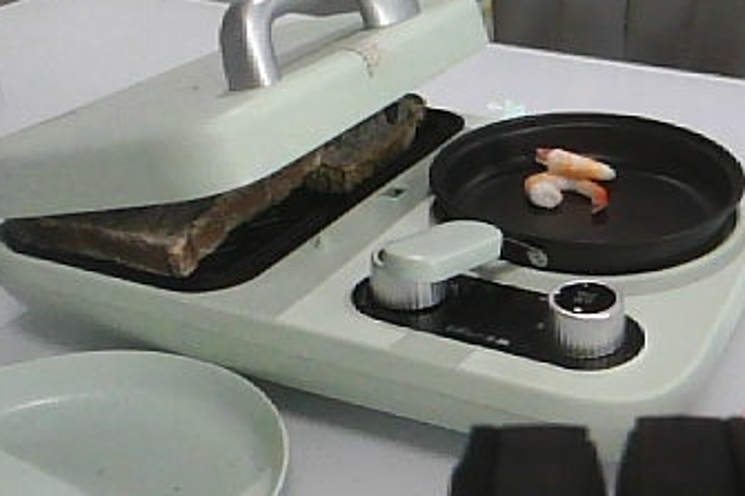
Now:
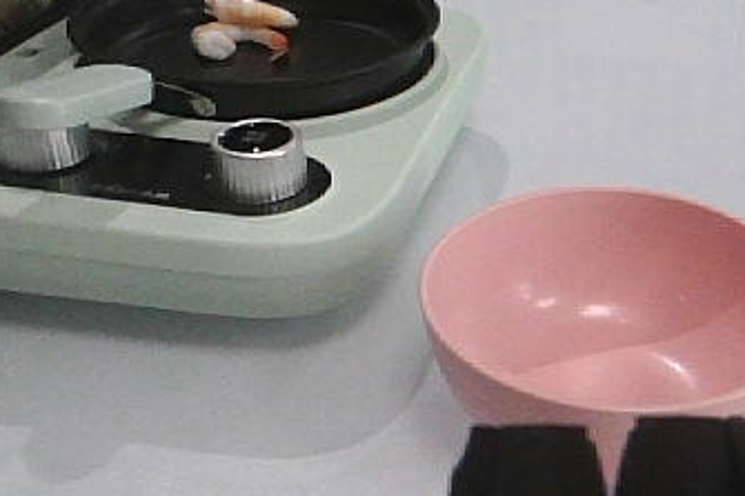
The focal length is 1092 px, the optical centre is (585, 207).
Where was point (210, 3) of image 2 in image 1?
[542, 154]
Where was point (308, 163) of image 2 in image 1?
[626, 322]
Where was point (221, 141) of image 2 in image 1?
[556, 299]
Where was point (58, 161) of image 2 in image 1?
[421, 302]
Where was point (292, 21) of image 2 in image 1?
[611, 174]
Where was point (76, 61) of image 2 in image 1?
[432, 203]
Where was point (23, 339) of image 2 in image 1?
[374, 450]
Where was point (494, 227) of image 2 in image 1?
out of view
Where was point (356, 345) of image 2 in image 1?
hidden
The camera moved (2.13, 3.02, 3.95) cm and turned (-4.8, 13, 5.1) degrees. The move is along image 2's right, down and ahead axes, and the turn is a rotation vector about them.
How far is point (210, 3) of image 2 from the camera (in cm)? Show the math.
Same point in image 1: (542, 154)
Lens distortion: small
Corrected for the turn = (542, 154) rotated by (4.8, -13, -5.1) degrees = (277, 73)
Shift in y = 73 - 3 = 70 px
Pixels from centre = 73 - 207 = -134 px
Depth = (focal length * move down - pixels from centre * move ahead) / shift = (1092 * 3.02 - (-134) * 3.95) / 70 = (3297.84 - (-529.3)) / 70 = 3827.14 / 70 = 54.7 cm
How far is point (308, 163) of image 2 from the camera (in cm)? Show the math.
Same point in image 1: (626, 322)
Lens distortion: small
Corrected for the turn = (626, 322) rotated by (4.8, -13, -5.1) degrees = (383, 238)
Shift in x = 383 - 308 = 75 px
Pixels from centre = 383 - 585 = -202 px
Depth = (focal length * move right - pixels from centre * move ahead) / shift = (1092 * 2.13 - (-202) * 3.95) / 75 = (2325.96 - (-797.9)) / 75 = 3123.86 / 75 = 41.7 cm
